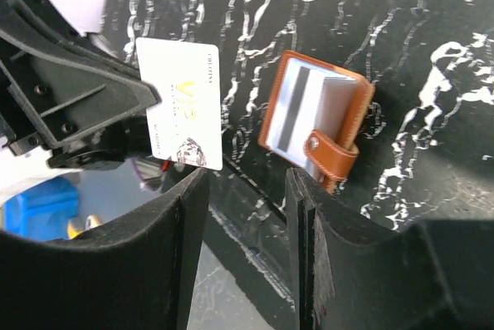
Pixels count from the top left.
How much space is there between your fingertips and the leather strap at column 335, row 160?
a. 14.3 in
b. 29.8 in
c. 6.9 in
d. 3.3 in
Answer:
d
